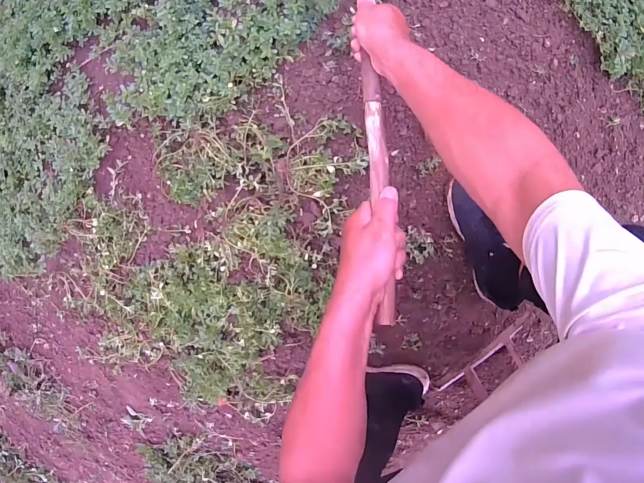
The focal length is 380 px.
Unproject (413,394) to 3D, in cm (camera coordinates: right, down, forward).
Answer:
(18.9, 32.1, 73.4)

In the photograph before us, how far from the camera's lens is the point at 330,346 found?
14.66 inches

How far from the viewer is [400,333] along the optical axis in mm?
789

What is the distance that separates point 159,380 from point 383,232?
2.575ft

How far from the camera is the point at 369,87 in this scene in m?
0.430

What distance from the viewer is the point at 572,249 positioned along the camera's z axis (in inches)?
7.99

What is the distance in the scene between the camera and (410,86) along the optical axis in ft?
1.210

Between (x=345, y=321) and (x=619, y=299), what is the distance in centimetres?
26.0

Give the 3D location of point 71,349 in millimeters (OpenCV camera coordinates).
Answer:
(-748, 317, 915)

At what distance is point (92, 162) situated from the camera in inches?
24.37

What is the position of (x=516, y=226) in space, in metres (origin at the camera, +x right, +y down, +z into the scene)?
(0.154, -0.012, 0.272)

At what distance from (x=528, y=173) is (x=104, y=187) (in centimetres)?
78.7

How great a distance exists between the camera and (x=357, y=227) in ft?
1.308

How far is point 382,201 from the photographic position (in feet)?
1.352

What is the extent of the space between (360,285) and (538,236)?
7.45 inches

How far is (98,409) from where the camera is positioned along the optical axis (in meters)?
0.983
